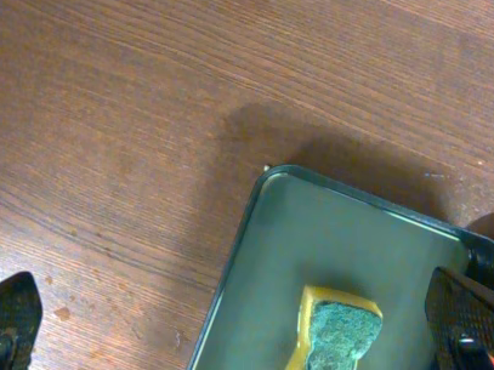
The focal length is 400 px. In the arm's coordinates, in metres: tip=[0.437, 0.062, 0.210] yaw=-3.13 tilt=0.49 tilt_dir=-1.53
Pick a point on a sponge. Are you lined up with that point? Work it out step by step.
Sponge: pixel (339, 317)
Spot straight below the gripper: (239, 204)
Error right in the picture ≈ 0.073 m
Error up in the picture ≈ -0.077 m
Picture right, in the arm's axes = (cos(yaw), sin(yaw)) = (cos(-3.13), sin(-3.13)) = (-1.000, -0.012)
Picture up, in the arm's axes = (-sin(yaw), cos(yaw)) = (0.012, -1.000)
Move = error right × picture right + error up × picture up = 0.073 × (-1.000, -0.012) + (-0.077) × (0.012, -1.000) = (-0.074, 0.076) m
New position = tip + move = (0.437, 0.062) + (-0.074, 0.076) = (0.363, 0.138) m
Length of the move = √((-0.074)² + 0.076²) = 0.106 m
Lined up (within 0.02 m)? 0.106 ≥ 0.02, so no
